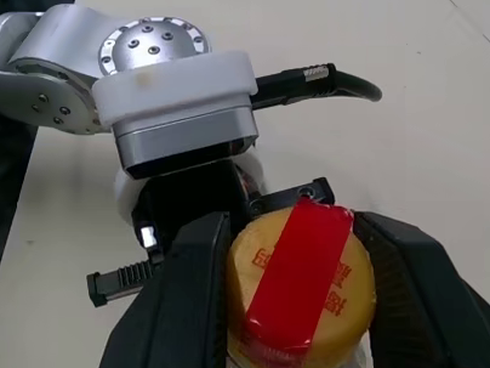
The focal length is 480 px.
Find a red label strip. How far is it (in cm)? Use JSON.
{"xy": [295, 271], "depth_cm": 7.9}
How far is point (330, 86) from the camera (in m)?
0.195
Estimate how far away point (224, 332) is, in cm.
7.6
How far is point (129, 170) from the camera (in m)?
0.146
